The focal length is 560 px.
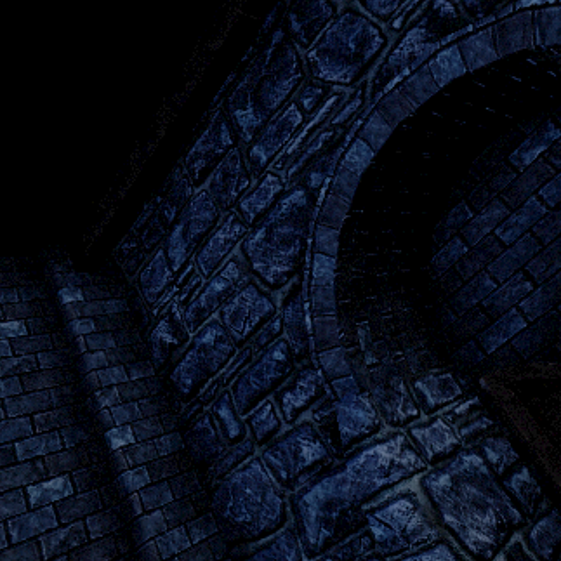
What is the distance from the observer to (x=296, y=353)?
444 centimetres

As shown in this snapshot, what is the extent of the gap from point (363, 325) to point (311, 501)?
1.36 m

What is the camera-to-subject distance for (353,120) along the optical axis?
3.91 meters

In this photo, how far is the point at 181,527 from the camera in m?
4.97

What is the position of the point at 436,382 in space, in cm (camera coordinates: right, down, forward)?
(125, 78, 459)

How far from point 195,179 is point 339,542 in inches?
125

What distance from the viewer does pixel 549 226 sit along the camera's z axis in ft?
14.0

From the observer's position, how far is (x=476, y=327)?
4.76 meters

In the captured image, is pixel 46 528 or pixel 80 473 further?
pixel 80 473

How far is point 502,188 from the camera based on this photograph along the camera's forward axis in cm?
449

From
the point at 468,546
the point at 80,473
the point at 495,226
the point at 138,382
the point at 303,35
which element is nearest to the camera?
the point at 468,546

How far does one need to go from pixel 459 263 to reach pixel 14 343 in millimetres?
4061

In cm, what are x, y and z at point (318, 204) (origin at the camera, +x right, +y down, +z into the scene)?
(29, -59, 408)

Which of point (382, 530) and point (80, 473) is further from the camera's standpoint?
point (80, 473)

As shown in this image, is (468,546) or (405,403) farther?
(405,403)

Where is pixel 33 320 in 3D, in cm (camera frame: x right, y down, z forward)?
(-237, 34, 550)

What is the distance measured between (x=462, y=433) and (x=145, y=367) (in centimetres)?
301

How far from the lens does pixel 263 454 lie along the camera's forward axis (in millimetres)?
4761

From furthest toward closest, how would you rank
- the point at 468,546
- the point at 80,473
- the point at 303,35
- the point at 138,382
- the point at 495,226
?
the point at 138,382 > the point at 80,473 > the point at 495,226 > the point at 303,35 > the point at 468,546

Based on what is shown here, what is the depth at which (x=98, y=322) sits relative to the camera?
567cm

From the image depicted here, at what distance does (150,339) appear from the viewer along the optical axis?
5802 mm

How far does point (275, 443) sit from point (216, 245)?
172 centimetres

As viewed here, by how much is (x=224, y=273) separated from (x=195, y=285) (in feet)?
1.42
